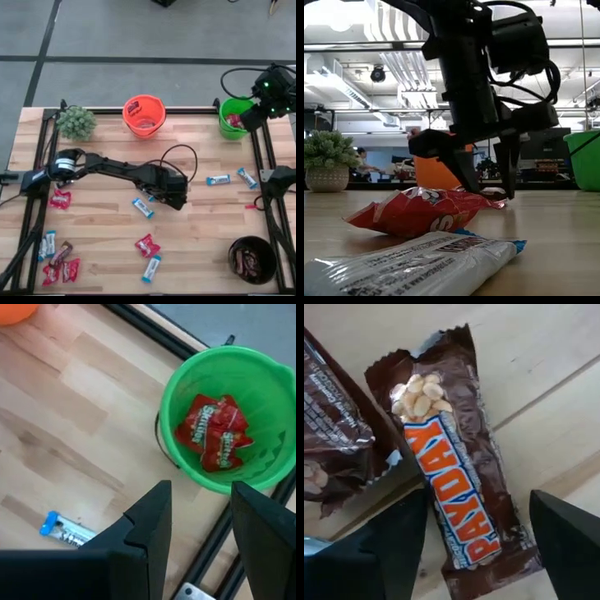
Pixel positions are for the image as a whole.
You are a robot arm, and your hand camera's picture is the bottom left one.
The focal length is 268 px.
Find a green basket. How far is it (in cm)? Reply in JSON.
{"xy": [281, 394], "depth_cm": 32.3}
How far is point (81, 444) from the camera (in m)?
0.399
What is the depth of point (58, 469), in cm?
39.1
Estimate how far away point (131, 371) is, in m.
0.421
